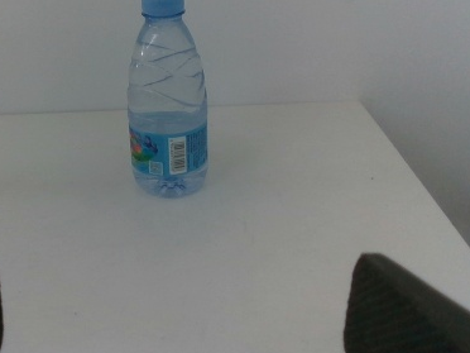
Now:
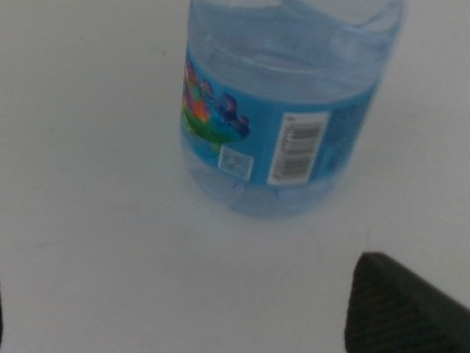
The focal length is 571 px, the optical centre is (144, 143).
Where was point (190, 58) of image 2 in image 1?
[131, 128]
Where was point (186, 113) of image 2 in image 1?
[132, 154]
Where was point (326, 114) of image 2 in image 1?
[184, 137]
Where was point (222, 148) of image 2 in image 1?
[149, 162]
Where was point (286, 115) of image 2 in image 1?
[169, 139]
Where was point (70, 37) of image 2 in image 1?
[70, 148]
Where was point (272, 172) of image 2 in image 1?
[170, 168]
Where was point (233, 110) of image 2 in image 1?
[149, 142]
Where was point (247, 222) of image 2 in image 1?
[167, 201]
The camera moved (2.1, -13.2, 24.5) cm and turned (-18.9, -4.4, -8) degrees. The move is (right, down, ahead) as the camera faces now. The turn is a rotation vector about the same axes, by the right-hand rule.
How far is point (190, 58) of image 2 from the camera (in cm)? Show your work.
Match in image 1: (131, 128)
Lens distortion: small
With the camera's turn undone = (131, 128) rotated by (18.9, 4.4, 8) degrees = (192, -68)
Disparity in y = -68 − 58 = -126 px
Pixels from centre = -68 − 143 = -211 px
Depth = (focal length × move down − pixels from centre × move ahead) / disparity = (571 × (-13.2) − (-211) × 24.5) / (-126) = (-7537.2 − (-5169.5)) / (-126) = -2367.7 / (-126) = 18.8 cm
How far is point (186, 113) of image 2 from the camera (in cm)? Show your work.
Match in image 1: (132, 154)
Lens distortion: small
With the camera's turn undone = (132, 154) rotated by (18.9, 4.4, 8) degrees = (189, -39)
Disparity in y = -39 − 113 = -152 px
Pixels from centre = -39 − 143 = -182 px
Depth = (focal length × move down − pixels from centre × move ahead) / disparity = (571 × (-13.2) − (-182) × 24.5) / (-152) = (-7537.2 − (-4459)) / (-152) = -3078.2 / (-152) = 20.3 cm
